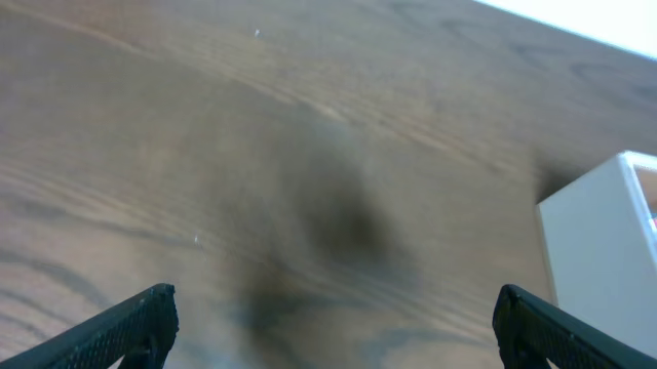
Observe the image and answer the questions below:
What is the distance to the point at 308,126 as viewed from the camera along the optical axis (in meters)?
0.357

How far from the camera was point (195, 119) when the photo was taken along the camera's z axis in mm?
338

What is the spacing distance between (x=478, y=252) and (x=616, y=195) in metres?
0.116

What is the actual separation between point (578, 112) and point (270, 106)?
406mm

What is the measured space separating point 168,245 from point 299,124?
6.82 inches

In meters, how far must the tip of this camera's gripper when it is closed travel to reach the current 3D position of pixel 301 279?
0.189

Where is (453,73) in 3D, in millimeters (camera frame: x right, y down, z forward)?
(161, -148, 439)

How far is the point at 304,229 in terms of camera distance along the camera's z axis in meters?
0.299

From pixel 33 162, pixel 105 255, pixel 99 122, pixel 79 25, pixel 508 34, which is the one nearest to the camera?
pixel 105 255

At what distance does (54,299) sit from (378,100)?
350 mm

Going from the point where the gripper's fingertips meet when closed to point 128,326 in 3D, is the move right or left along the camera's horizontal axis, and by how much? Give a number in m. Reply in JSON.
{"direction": "left", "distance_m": 0.044}

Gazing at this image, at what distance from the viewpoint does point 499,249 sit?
0.321 meters

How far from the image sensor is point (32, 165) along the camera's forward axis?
0.938ft

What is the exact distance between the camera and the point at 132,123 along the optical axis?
1.061 feet

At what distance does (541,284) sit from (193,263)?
313 millimetres

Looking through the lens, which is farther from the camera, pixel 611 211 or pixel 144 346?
pixel 611 211

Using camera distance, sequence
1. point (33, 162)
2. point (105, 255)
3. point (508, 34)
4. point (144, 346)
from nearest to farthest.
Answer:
point (144, 346), point (105, 255), point (33, 162), point (508, 34)

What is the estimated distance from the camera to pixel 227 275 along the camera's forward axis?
26.9 centimetres

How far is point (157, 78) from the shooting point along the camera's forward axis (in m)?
0.356

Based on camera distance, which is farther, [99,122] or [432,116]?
[432,116]

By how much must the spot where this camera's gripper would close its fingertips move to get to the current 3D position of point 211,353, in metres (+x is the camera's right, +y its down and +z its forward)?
(-0.086, 0.088, 0.145)

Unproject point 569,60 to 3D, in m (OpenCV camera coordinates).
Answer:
(0.358, -0.188, 0.497)

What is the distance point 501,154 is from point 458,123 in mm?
60

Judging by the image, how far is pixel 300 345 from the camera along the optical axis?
25.3 centimetres

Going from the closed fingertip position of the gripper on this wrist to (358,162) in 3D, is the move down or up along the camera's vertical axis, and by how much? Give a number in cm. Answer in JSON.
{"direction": "up", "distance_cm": 5.7}

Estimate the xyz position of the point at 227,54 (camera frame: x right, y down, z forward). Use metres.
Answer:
(-0.122, -0.154, 0.390)

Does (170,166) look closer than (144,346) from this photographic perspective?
No
